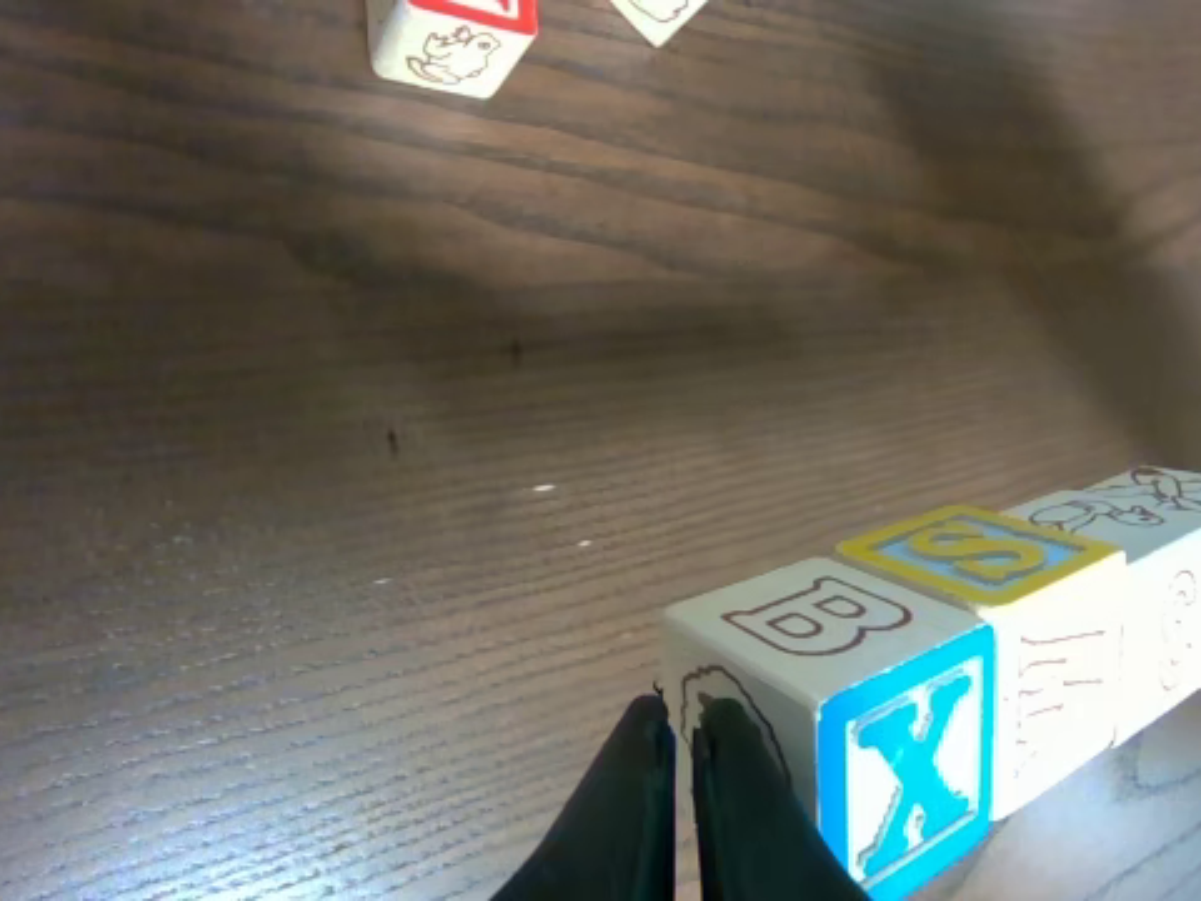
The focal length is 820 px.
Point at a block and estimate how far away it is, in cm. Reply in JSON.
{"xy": [851, 661], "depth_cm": 8.8}
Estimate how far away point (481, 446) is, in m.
0.196
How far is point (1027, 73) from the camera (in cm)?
34.6
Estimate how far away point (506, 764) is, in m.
0.191
